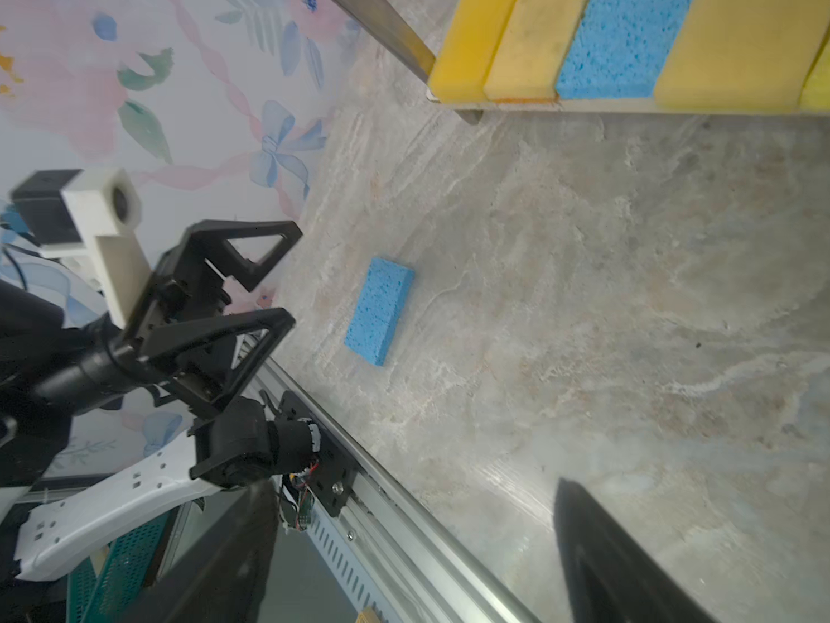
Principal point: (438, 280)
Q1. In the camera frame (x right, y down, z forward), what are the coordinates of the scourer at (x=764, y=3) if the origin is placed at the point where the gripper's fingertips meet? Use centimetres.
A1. (19.6, -19.9, 11.4)

